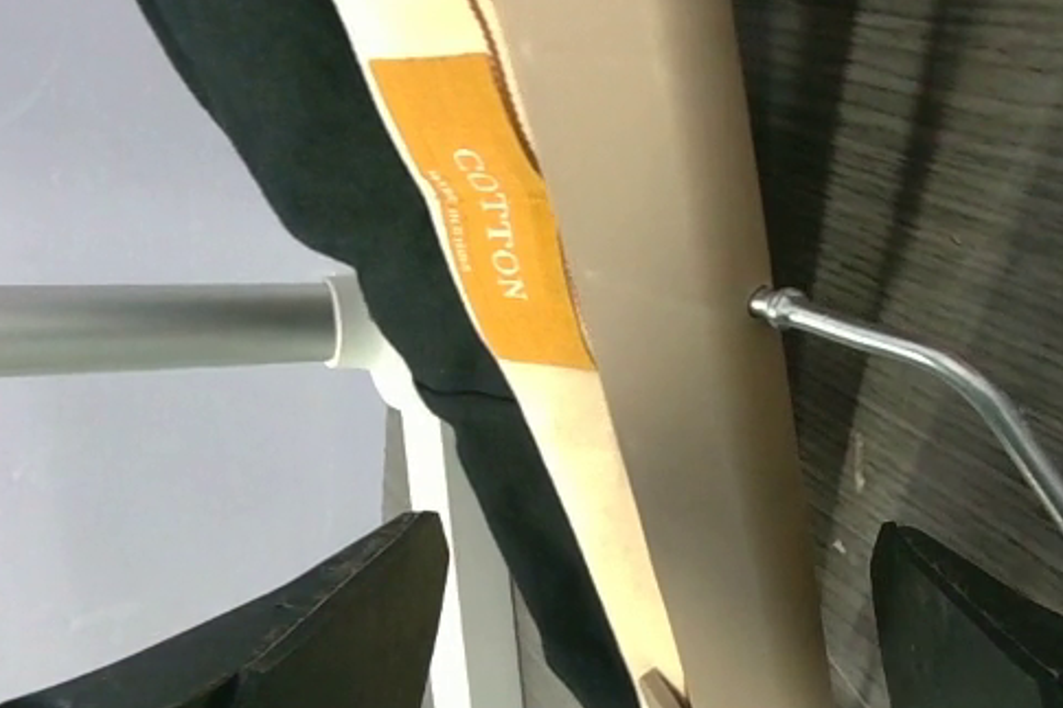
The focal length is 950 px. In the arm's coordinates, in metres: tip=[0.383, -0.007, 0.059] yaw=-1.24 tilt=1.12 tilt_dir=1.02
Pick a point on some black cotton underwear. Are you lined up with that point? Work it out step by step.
Black cotton underwear: pixel (310, 95)
Spot straight below the gripper: (652, 544)
Gap right in the image ≈ -0.037 m
Gap up in the image ≈ 0.071 m
Image right, in the arm's axes = (cos(yaw), sin(yaw)) = (cos(-1.24), sin(-1.24)) = (0.325, -0.946)
Image up, in the arm's axes = (-sin(yaw), cos(yaw)) = (0.946, 0.325)
Move = gap right * image right + gap up * image up = -0.037 * (0.325, -0.946) + 0.071 * (0.946, 0.325) = (0.055, 0.058) m
New position = tip + move = (0.383, -0.007) + (0.055, 0.058) = (0.438, 0.051) m
Length of the move = sqrt(0.055^2 + 0.058^2) = 0.080 m
Lined up (within 0.02 m)? 0.080 >= 0.02, so no
